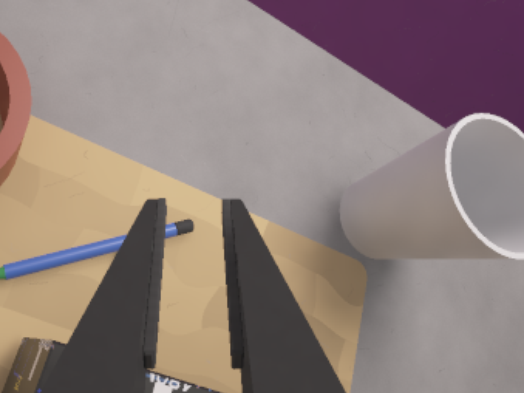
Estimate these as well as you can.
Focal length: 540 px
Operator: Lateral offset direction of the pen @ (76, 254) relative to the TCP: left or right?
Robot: Left, I think.
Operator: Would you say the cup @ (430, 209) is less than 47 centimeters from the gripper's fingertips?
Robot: Yep.
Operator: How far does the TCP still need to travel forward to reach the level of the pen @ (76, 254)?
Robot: Approximately 10.8 centimeters.
